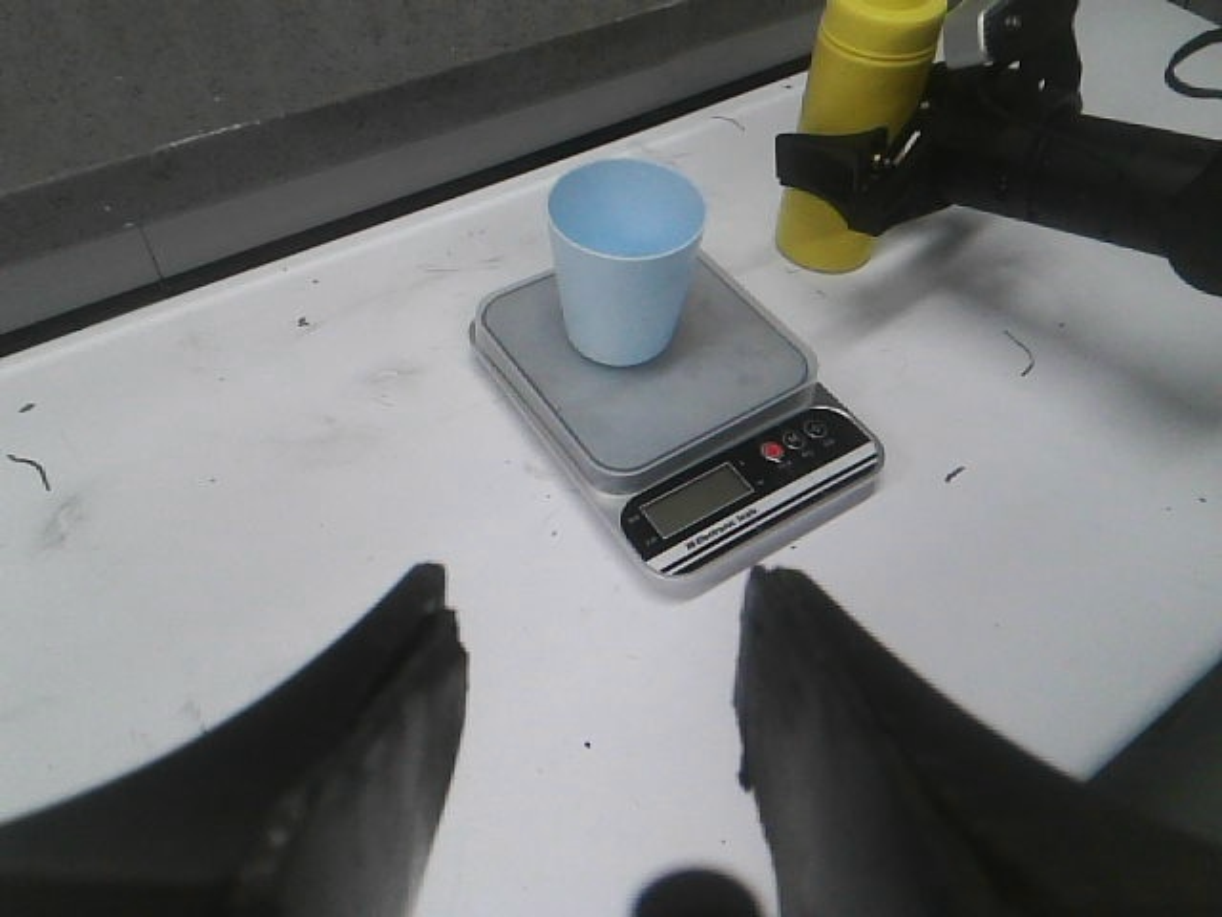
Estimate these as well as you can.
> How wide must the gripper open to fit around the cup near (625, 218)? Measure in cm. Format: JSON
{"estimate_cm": 6.4}
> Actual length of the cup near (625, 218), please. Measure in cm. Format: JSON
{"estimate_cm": 10.1}
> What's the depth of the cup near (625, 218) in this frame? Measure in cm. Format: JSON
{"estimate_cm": 46.4}
